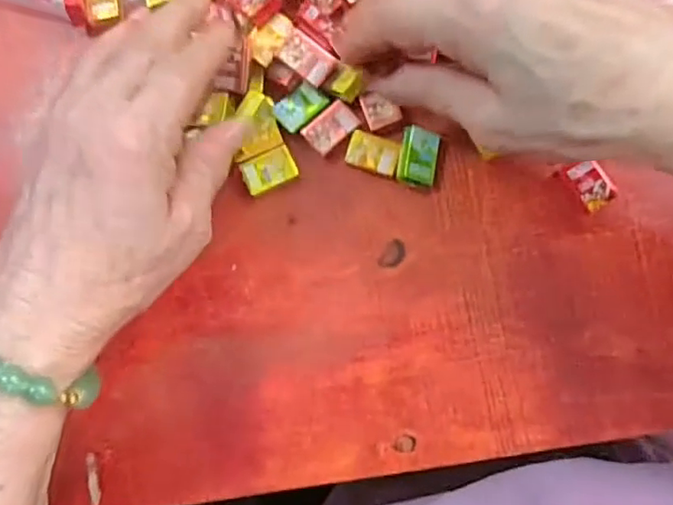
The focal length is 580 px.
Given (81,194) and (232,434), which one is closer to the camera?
(81,194)

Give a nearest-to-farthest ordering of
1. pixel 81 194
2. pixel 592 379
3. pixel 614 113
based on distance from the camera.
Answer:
pixel 614 113 < pixel 81 194 < pixel 592 379

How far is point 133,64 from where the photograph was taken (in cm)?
22.7

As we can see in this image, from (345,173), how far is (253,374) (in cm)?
10.7

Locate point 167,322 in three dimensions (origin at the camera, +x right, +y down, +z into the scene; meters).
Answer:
(-0.083, 0.034, 0.285)

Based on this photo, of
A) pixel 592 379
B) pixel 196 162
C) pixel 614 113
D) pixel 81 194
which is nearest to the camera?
pixel 614 113

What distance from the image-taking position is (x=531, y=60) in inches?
7.36

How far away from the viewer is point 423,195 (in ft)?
0.918

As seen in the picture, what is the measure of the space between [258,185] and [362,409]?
11.7 cm

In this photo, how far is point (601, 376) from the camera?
0.884 ft

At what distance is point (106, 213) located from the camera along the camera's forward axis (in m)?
0.209

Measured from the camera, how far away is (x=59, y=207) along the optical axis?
0.208 m

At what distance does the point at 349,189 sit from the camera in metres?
0.285

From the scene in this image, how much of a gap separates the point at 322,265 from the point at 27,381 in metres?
0.136

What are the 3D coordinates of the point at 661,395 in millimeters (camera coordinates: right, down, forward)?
(148, 65, 266)

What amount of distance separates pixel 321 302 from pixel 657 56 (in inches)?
6.70

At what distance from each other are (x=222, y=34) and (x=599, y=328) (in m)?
0.217

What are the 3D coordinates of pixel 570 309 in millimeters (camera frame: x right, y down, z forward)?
(109, 27, 272)

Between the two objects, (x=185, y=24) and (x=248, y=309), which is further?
(x=248, y=309)

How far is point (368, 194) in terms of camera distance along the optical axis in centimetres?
28.4

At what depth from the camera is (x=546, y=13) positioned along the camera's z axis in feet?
0.606

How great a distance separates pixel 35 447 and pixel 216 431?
8.9 cm

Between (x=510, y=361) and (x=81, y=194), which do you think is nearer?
(x=81, y=194)
